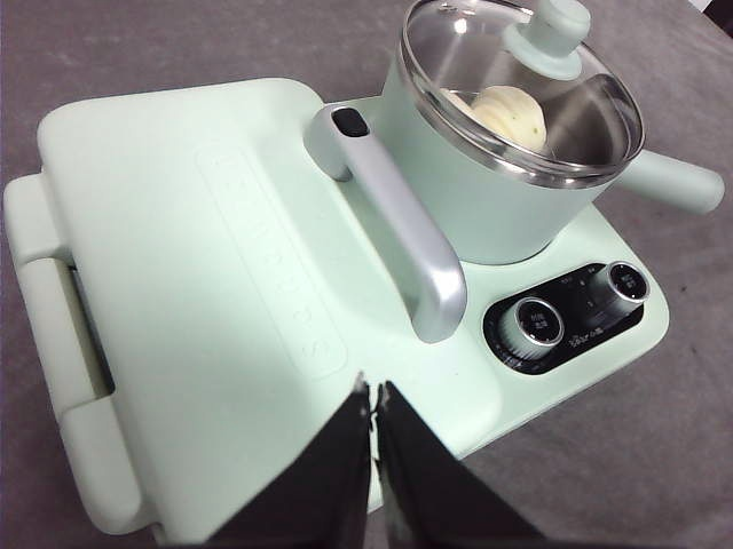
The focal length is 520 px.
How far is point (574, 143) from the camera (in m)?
0.36
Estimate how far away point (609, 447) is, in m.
0.36
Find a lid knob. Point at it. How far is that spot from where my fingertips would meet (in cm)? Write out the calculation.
Where the fingertips would meet: pixel (379, 399), depth ≈ 12.3 cm
Lid knob: pixel (543, 45), depth ≈ 28.3 cm
Ahead = object depth - fingertip depth = 28.3 - 12.3 = 16.0 cm
Right of the fingertips ≈ 9.0 cm
Down from the fingertips ≈ -15.4 cm
Total distance = √(ahead² + right² + down²) = √(16.0² + 9.0² + (-15.4)²) = 24.0 cm
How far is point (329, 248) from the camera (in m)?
0.28
